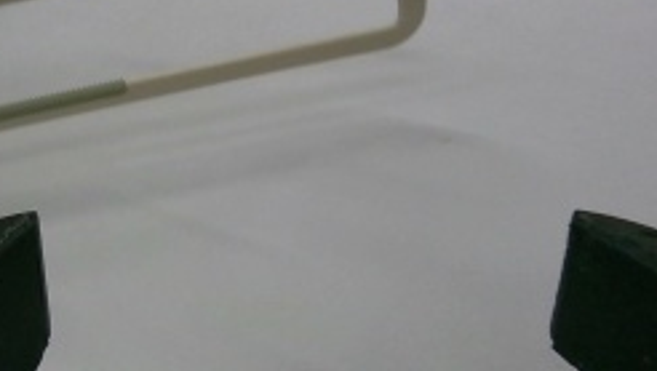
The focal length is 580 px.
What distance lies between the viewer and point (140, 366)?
195 millimetres

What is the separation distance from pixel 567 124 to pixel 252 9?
0.696 ft

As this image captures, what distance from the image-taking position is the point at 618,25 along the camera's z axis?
343 millimetres

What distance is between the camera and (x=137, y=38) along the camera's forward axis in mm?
372

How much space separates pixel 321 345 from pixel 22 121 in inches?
8.23

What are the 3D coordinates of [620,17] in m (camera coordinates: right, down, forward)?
(0.160, -0.093, 0.349)

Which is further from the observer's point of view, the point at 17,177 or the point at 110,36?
the point at 110,36

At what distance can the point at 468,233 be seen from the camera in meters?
0.236

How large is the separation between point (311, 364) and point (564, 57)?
221mm

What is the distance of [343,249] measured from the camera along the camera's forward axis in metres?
0.233

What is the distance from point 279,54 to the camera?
1.089 feet

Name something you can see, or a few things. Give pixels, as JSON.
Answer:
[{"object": "hanger", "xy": [124, 86]}]

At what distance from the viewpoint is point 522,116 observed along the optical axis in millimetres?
289

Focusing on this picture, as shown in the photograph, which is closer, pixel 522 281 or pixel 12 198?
pixel 522 281

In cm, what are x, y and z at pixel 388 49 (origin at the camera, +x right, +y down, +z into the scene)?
(3.2, -7.7, 33.9)

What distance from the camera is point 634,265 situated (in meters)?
0.085

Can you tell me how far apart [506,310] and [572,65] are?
16.3cm

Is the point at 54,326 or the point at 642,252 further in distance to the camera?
the point at 54,326
